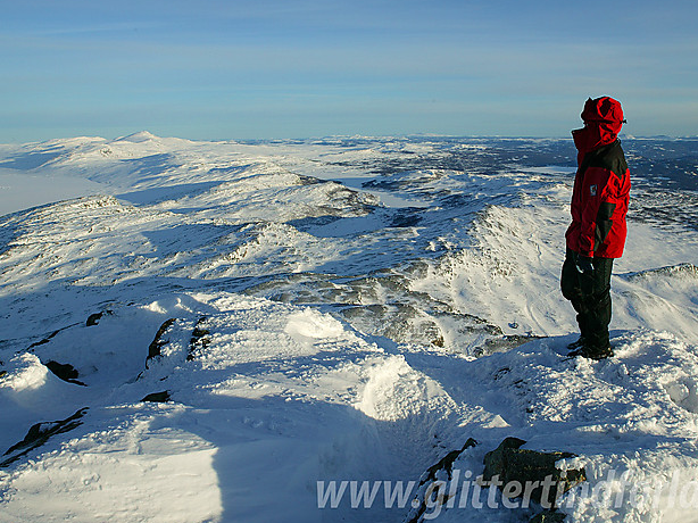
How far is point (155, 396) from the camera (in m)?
5.617
